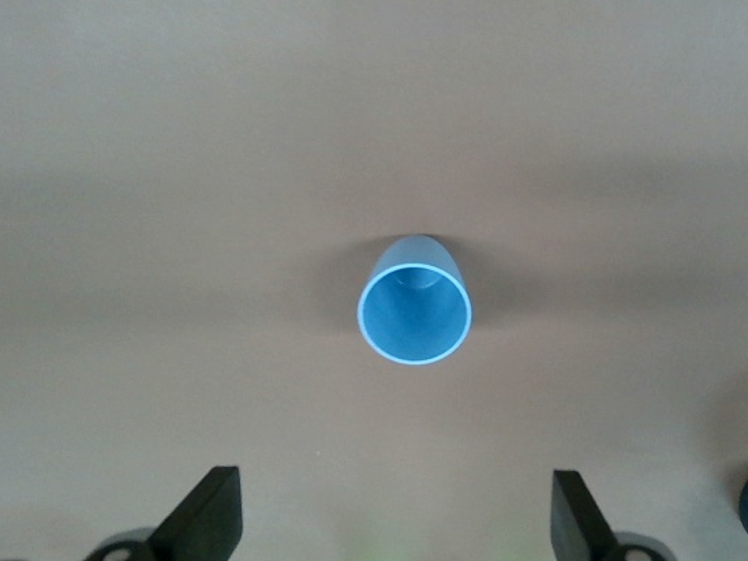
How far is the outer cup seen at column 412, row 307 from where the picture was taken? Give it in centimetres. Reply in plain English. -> Depth: 44.3 centimetres.
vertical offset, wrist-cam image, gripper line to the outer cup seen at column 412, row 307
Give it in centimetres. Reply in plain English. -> Nudge it 1.2 centimetres up.
